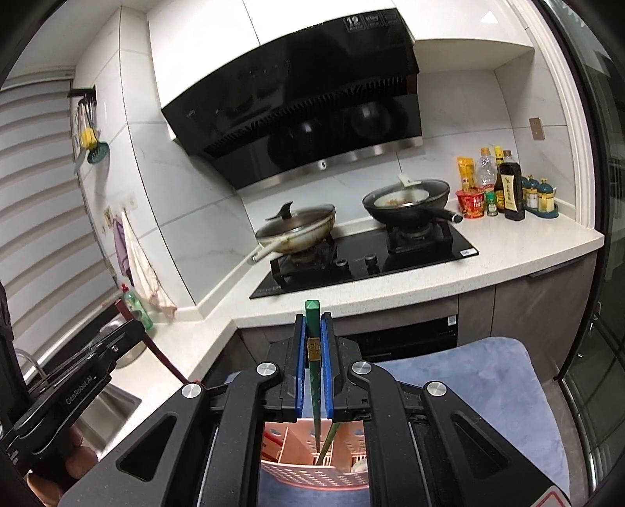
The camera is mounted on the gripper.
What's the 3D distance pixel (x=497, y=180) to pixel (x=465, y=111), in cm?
36.9 cm
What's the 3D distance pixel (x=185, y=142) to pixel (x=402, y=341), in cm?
103.9 cm
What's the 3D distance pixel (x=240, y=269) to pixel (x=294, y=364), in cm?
102.2 cm
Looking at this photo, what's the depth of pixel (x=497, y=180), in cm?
73.3 cm
